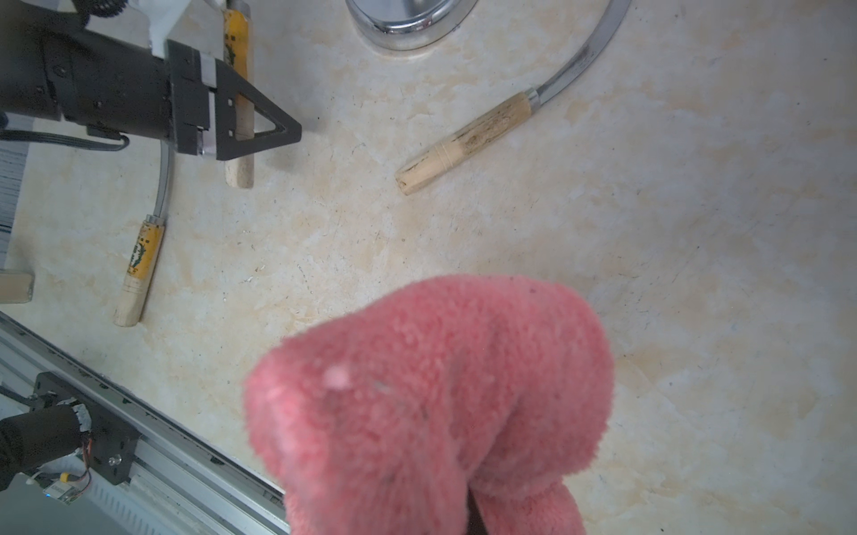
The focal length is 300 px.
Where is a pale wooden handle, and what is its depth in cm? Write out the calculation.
Pixel: (450, 151)
Opposite edges: (398, 185), (528, 100)
Size in pixels = sqrt((528 - 398)**2 + (185 - 100)**2) = 155 px
Real size ~ 12.8 cm
Depth = focal length * real size / size in pixels = 300 * 12.8 / 155 = 24.8 cm
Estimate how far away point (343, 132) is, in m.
0.315
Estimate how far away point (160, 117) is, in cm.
21.1
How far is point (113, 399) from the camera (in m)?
0.401
